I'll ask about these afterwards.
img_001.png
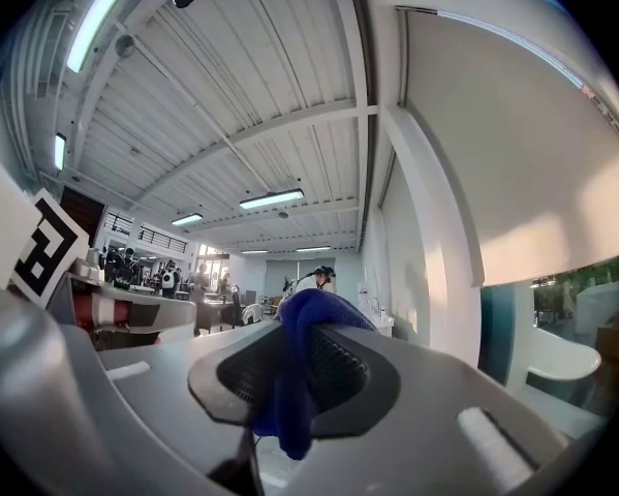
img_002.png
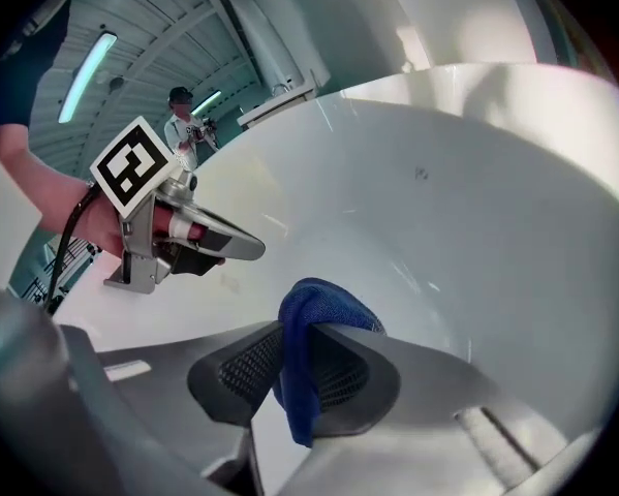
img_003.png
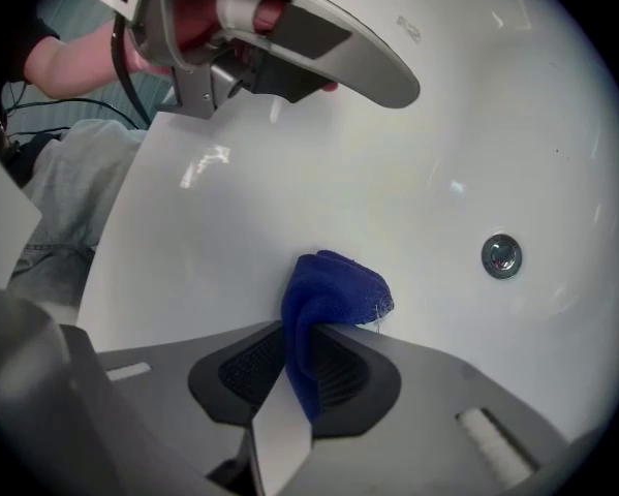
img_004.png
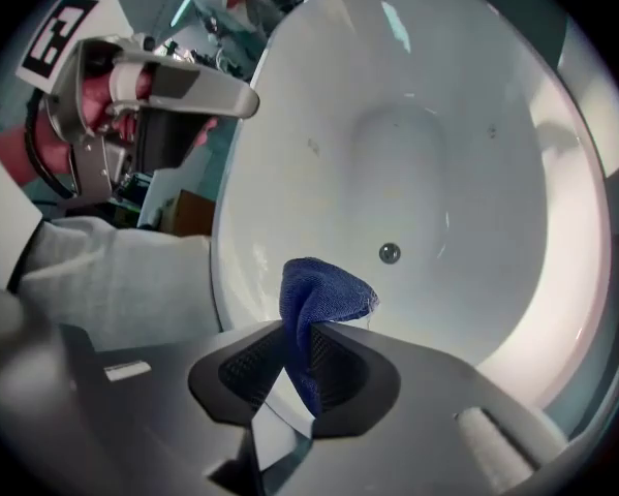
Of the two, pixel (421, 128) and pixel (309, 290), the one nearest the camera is pixel (309, 290).
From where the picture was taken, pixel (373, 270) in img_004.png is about 51 cm away.
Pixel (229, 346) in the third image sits 6 cm from the camera.
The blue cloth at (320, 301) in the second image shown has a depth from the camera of 10 cm.
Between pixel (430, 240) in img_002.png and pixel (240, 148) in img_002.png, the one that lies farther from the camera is pixel (240, 148) in img_002.png.
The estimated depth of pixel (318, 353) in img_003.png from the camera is 9 cm.
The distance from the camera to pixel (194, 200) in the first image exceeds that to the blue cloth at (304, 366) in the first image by 267 cm.
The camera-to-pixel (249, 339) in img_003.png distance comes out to 8 cm.
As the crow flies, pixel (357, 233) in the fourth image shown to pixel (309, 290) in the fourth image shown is 50 cm.
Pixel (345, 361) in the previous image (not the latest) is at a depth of 7 cm.
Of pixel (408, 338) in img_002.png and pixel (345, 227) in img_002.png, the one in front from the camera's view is pixel (408, 338) in img_002.png.
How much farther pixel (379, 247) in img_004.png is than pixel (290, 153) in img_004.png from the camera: 12 cm.
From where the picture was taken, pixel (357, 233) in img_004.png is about 56 cm away.
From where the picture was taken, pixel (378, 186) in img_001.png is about 212 cm away.
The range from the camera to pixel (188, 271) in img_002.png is 17 cm.
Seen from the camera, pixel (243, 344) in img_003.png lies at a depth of 7 cm.
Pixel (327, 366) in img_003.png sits 8 cm from the camera.
